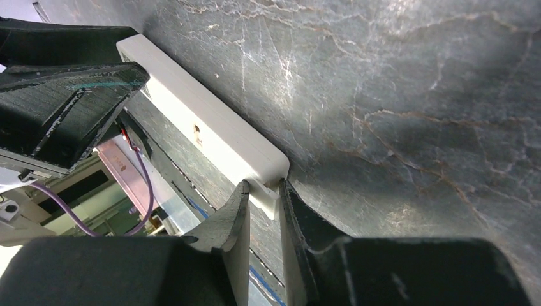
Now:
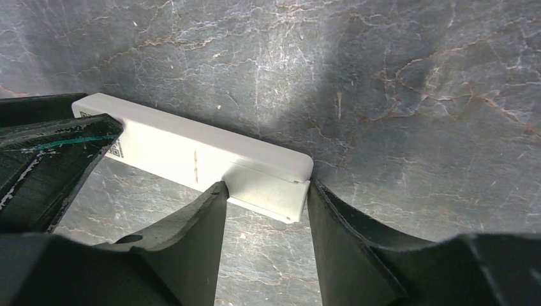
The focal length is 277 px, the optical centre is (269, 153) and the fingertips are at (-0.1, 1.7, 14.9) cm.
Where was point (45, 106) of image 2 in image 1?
[97, 36]
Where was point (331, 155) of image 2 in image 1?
[302, 161]
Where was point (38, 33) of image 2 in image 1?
out of view
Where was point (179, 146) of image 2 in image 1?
[184, 113]
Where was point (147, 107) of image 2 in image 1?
[168, 56]
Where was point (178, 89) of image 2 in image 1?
[187, 46]
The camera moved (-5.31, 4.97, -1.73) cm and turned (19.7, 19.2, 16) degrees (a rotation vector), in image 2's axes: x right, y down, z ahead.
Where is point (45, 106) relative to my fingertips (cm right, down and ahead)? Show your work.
In image 1: (97, 36)
Lens distortion: small
Corrected for the turn = (97, 36) rotated by (-19.7, -19.2, -16) degrees = (-76, 196)
Shift in x = -76 - 45 = -121 px
Pixels from centre = -76 - 269 = -345 px
Depth = (focal length * move right - pixels from centre * move ahead) / shift = (277 * (-5.31) - (-345) * (-1.73)) / (-121) = (-1470.87 - 596.85) / (-121) = -2067.72 / (-121) = 17.1 cm
Right of the camera ≈ -14.0 cm
Down from the camera ≈ -3.0 cm
Offset = (right, down, depth) - fingertips = (-14.0, -3.0, 17.1) - (-0.1, 1.7, 14.9) = (-13.9, -4.7, 2.2) cm
If I closed now, would that point be between the fingertips? no
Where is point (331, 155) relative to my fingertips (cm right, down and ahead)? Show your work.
In image 1: (302, 161)
Lens distortion: small
Corrected for the turn = (302, 161) rotated by (-19.7, -19.2, -16) degrees = (223, 265)
Shift in y = 265 - 155 = 110 px
Pixels from centre = 265 - 153 = 112 px
Depth = (focal length * move down - pixels from centre * move ahead) / shift = (277 * 4.97 - 112 * (-1.73)) / 110 = (1376.69 - (-193.76)) / 110 = 1570.45 / 110 = 14.3 cm
Right of the camera = (x - centre x) * depth / focal length = (331 - 269) * 14.3 / 277 = 3.2 cm
Down from the camera = (y - centre y) * depth / focal length = (155 - 153) * 14.3 / 277 = 0.1 cm
Offset = (right, down, depth) - fingertips = (3.2, 0.1, 14.3) - (-0.1, 1.7, 14.9) = (3.3, -1.6, -0.6) cm
If I closed now, would that point be between the fingertips? maybe
